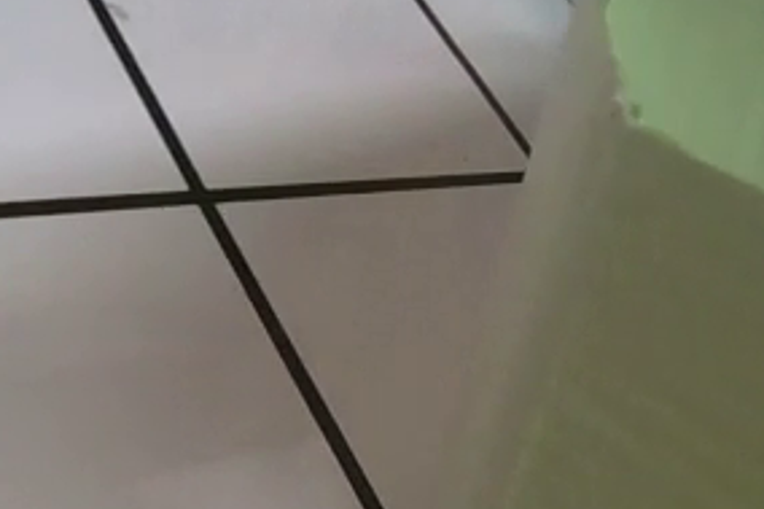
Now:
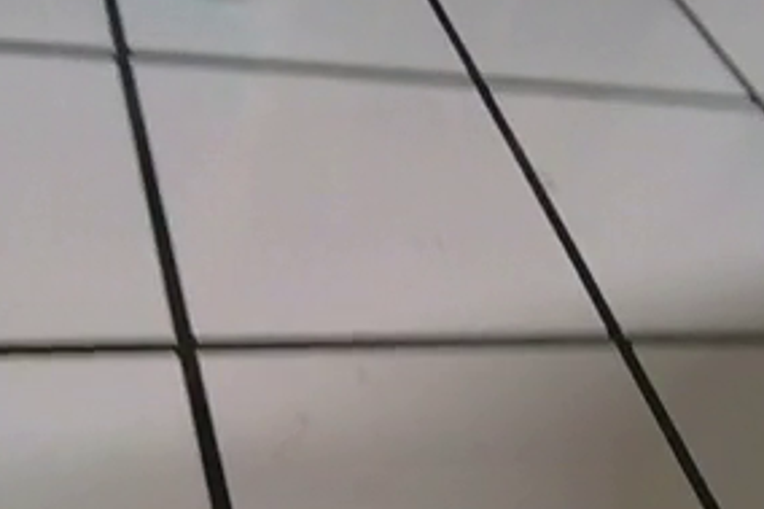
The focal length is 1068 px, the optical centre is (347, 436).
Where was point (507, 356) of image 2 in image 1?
[64, 224]
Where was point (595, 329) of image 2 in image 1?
[173, 186]
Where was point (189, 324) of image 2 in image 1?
out of view
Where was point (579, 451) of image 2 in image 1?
[152, 331]
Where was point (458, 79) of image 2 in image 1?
out of view
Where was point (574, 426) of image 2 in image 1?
[146, 303]
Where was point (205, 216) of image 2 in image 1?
out of view
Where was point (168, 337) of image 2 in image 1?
out of view
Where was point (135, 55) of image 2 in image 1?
out of view
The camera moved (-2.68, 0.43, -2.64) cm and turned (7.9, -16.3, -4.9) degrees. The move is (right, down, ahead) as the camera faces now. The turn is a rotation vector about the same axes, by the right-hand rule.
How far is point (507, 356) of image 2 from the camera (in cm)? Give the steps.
In image 1: (64, 224)
Lens distortion: small
With the camera's turn undone = (64, 224) rotated by (-7.9, 16.3, 4.9) degrees = (388, 369)
Shift in x = 388 - 507 = -119 px
Pixels from centre = 388 - 347 = 41 px
Depth = (focal length · move right - pixels from centre · move ahead) / shift = (1068 · (-2.68) - 41 · (-2.64)) / (-119) = (-2862.24 - (-108.24)) / (-119) = -2754 / (-119) = 23.1 cm
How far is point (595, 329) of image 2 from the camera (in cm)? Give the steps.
In image 1: (173, 186)
Lens distortion: small
With the camera's turn undone = (173, 186) rotated by (-7.9, 16.3, 4.9) degrees = (495, 338)
Shift in x = 495 - 595 = -100 px
Pixels from centre = 495 - 347 = 148 px
Depth = (focal length · move right - pixels from centre · move ahead) / shift = (1068 · (-2.68) - 148 · (-2.64)) / (-100) = (-2862.24 - (-390.72)) / (-100) = -2471.52 / (-100) = 24.7 cm
